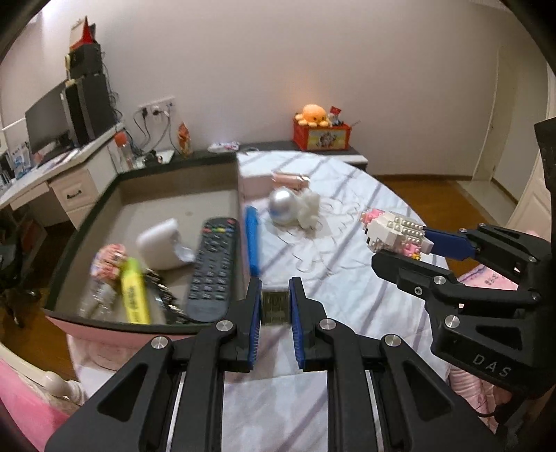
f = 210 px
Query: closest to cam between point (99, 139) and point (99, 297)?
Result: Point (99, 297)
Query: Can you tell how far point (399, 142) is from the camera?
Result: 146.1 cm
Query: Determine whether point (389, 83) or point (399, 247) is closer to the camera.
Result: Point (399, 247)
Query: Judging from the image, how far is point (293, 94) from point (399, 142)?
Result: 99.6 cm
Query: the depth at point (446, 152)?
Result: 156.9 cm
